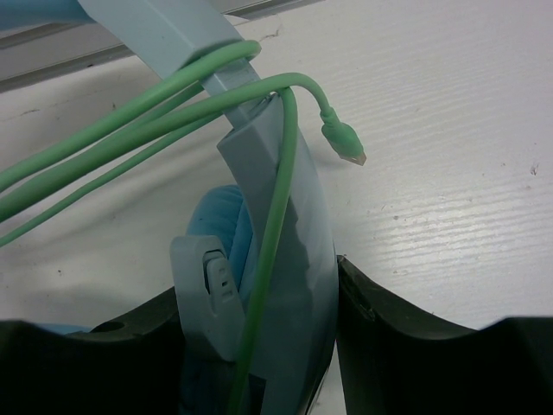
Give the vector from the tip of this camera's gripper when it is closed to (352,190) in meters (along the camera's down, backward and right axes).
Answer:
(-0.033, -0.027, 0.039)

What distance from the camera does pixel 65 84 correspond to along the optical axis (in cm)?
20.5

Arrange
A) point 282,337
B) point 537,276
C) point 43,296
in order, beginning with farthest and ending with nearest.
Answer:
1. point 43,296
2. point 537,276
3. point 282,337

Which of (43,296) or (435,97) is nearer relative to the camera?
(435,97)

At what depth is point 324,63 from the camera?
0.181 metres

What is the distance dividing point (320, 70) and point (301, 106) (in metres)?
0.022

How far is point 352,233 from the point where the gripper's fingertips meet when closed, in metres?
0.048

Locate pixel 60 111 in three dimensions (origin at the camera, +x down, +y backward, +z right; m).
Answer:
(-0.059, -0.204, -0.133)

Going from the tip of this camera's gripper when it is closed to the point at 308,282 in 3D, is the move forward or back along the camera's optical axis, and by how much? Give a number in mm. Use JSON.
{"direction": "back", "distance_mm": 50}

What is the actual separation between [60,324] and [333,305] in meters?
0.174

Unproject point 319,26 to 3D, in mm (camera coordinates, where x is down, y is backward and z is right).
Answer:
(-99, -182, 21)

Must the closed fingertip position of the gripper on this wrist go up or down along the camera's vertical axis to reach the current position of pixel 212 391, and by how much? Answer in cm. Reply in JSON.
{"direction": "down", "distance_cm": 2.4}

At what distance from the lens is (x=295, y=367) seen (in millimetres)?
103

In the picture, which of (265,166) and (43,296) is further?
(43,296)

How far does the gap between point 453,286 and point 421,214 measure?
0.127ft

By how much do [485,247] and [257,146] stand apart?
139 mm

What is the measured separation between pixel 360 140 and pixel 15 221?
210 mm

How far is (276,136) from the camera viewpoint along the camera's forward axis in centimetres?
8.5

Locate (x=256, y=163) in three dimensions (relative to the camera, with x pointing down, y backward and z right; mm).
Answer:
(-11, -84, -6)

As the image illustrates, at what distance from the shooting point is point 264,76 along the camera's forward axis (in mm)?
186

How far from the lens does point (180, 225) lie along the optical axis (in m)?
0.189

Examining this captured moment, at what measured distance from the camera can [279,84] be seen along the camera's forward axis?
85mm

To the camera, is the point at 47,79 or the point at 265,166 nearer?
the point at 265,166

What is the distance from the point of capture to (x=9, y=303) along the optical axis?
203mm

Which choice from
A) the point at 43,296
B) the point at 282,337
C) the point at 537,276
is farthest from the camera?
the point at 43,296

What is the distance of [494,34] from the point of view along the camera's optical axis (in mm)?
169

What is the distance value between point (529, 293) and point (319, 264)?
0.416ft
